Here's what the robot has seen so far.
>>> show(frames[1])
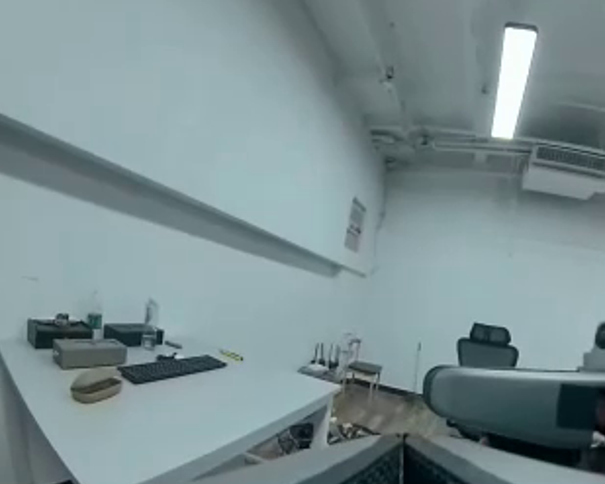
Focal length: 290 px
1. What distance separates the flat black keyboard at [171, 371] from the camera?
About 1.03m
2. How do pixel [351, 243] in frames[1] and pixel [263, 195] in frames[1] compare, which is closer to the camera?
Pixel [263, 195] in frames[1]
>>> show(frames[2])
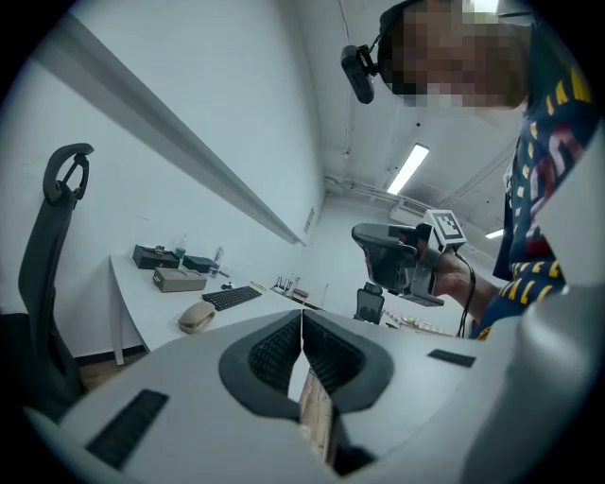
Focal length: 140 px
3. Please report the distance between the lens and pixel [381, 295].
About 2.03m
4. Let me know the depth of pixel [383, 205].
About 3.31m
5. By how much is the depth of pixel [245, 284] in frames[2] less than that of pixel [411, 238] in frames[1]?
2.47m
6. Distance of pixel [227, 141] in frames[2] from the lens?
About 0.71m
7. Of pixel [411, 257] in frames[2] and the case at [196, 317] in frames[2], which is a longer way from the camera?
The case at [196, 317] in frames[2]
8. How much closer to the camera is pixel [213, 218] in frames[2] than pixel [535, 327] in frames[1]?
1.49m
